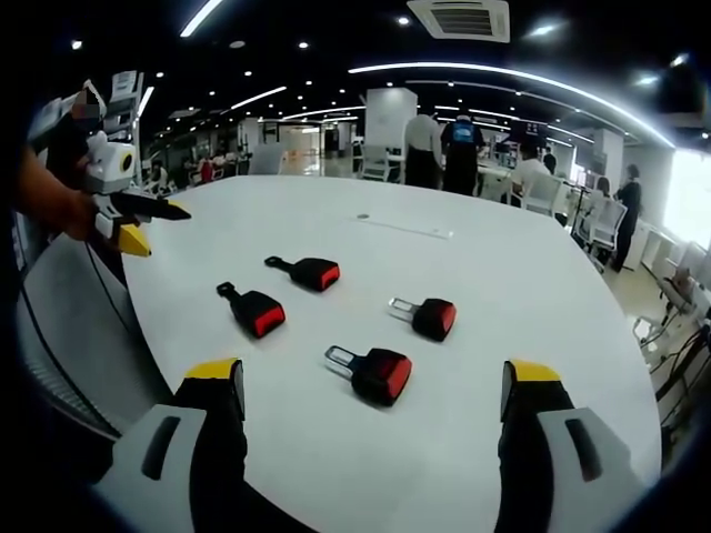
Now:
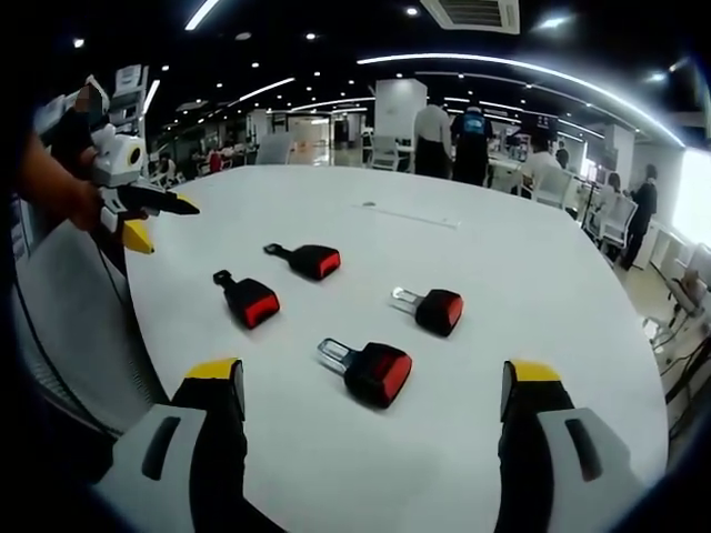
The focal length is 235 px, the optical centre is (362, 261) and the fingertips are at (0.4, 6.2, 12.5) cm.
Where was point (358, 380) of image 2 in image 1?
[364, 382]
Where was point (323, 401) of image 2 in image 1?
[330, 403]
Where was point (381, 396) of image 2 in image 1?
[386, 396]
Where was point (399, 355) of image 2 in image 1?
[400, 359]
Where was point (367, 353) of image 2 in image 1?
[371, 358]
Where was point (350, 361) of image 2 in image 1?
[356, 366]
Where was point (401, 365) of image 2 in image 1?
[402, 368]
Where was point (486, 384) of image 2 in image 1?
[482, 386]
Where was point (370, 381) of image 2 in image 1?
[376, 382]
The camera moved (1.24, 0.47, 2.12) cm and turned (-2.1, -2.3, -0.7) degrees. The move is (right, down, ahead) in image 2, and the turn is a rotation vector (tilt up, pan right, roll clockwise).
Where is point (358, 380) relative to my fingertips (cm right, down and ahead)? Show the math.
In image 1: (364, 382)
Lens distortion: too large to triangulate
Estimated depth ~ 17.7 cm
Right of the camera ~ -0.4 cm
Down from the camera ~ 9.9 cm
From the fingertips = (right, down, depth) - fingertips = (-0.4, 9.9, 17.7) - (0.4, 6.2, 12.5) = (-0.8, 3.7, 5.2) cm
Between the fingers? no
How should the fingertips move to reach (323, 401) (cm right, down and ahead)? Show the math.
In image 1: (330, 403)
Lens distortion: too large to triangulate
Estimated depth ~ 18.2 cm
Right of the camera ~ -3.5 cm
Down from the camera ~ 12.6 cm
From the fingertips = (right, down, depth) - fingertips = (-3.5, 12.6, 18.2) - (0.4, 6.2, 12.5) = (-3.9, 6.4, 5.7) cm
Between the fingers? no
